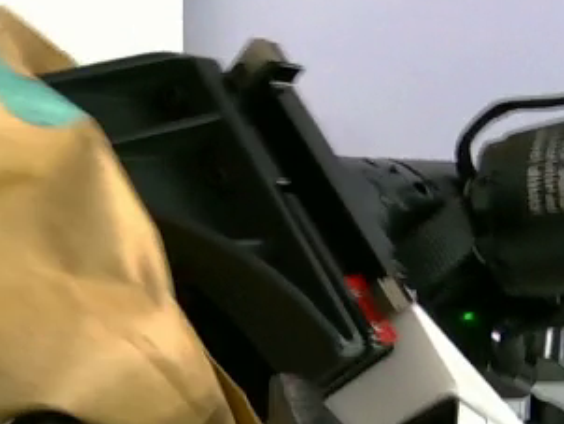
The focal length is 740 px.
> From the camera, how far is the spot at 437,47?
80.5cm
> The spot at 176,212 and the spot at 437,14: which one is nearer to the camera?
the spot at 176,212
> Quick one: the spot at 516,337 or the spot at 441,236, which is farther out from the camera?
the spot at 516,337
> How much further away from here is the spot at 482,45 than the spot at 424,415?
62.1cm
> Using depth, how far is the spot at 424,415 from the spot at 482,45?
67.9cm
